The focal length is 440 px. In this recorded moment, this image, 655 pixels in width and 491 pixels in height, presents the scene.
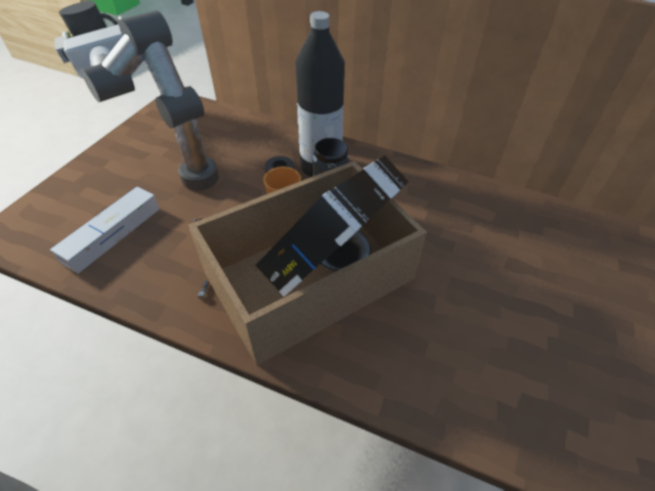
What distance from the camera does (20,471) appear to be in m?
1.166

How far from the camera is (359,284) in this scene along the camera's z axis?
65.4 cm

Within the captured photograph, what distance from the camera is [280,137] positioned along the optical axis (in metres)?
1.013

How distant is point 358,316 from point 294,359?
0.406ft

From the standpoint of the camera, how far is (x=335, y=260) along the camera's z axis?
2.518ft

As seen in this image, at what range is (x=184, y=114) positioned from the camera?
0.769m

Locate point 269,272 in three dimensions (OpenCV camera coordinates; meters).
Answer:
(-0.078, 0.037, 0.596)

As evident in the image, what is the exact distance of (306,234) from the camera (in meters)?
0.545

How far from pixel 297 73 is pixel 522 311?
1.847 ft

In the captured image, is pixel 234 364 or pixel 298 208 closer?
pixel 234 364

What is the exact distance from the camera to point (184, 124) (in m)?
0.790

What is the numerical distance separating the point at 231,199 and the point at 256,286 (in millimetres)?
224

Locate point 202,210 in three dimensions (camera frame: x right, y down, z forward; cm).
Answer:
(-24.1, -6.8, 85.7)

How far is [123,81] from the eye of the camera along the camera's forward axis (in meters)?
0.744

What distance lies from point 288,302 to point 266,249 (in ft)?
0.752

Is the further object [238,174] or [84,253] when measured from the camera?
[238,174]

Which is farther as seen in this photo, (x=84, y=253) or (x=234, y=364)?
(x=84, y=253)

